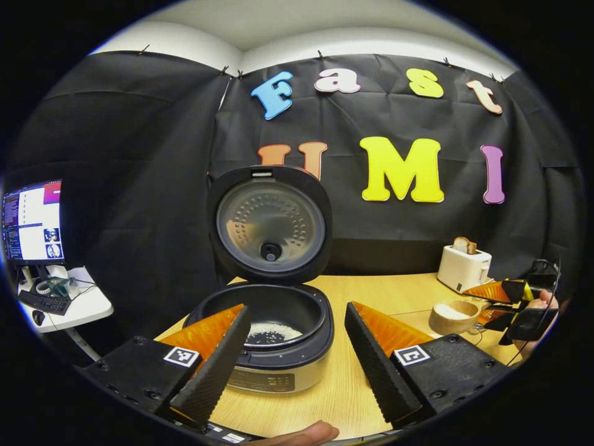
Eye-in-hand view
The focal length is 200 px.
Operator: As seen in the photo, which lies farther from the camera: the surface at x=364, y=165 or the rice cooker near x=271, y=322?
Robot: The surface at x=364, y=165
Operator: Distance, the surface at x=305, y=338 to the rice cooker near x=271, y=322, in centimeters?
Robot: ~17.4 centimeters
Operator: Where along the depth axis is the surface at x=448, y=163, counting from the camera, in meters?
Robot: ~0.547 meters
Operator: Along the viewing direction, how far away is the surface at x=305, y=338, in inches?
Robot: ~7.5 inches
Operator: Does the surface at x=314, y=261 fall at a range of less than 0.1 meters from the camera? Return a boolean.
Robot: False
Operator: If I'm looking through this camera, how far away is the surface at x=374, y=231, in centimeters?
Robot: ~69.5 centimeters
